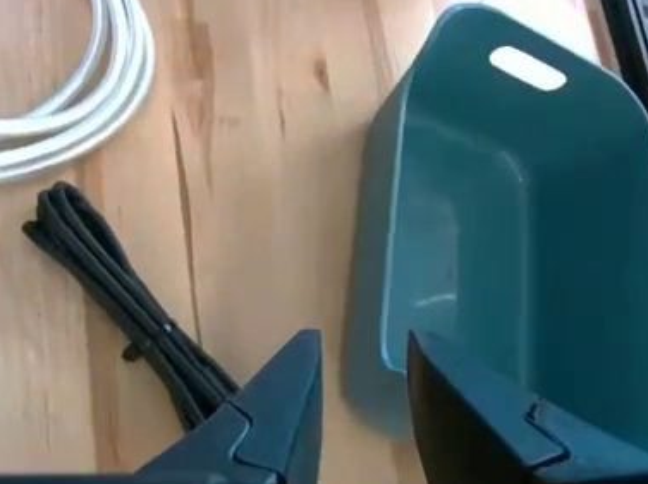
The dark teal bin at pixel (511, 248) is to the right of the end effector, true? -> yes
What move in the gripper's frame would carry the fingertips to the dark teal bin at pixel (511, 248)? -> right by 101mm; down by 51mm; forward by 220mm
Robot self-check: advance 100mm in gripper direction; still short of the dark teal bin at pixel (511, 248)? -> yes
